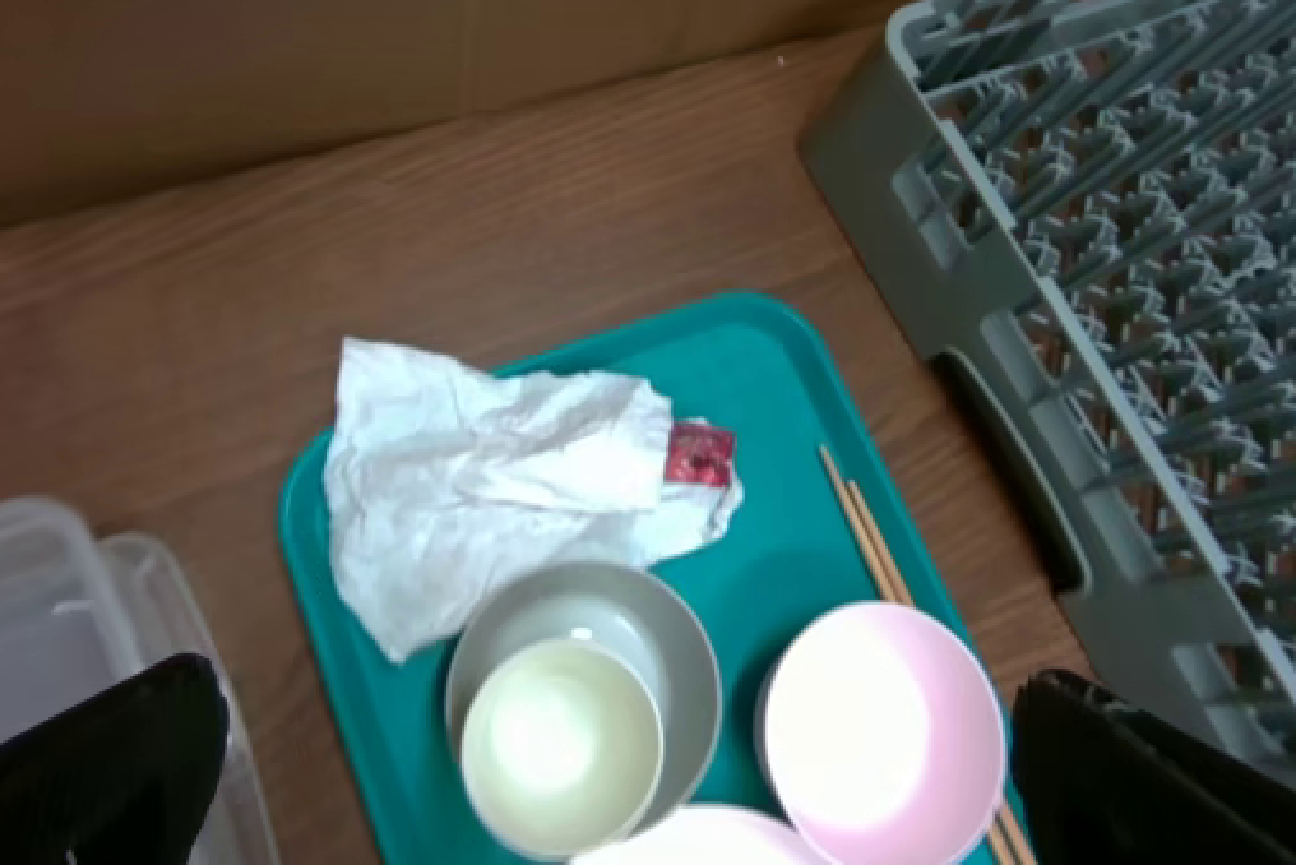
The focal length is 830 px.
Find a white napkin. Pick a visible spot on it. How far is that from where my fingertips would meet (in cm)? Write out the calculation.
Where the fingertips would meet: at (615, 700), depth ≈ 9.5 cm
White napkin: at (493, 473), depth ≈ 38.6 cm
Ahead = object depth - fingertip depth = 38.6 - 9.5 = 29.1 cm
Right of the fingertips ≈ -5.9 cm
Down from the fingertips ≈ -0.3 cm
Distance = √(ahead² + right² + down²) = √(29.1² + (-5.9)² + (-0.3)²) = 29.7 cm
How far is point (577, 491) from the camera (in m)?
0.392
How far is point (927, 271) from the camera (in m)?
0.471
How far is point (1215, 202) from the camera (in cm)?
54.2
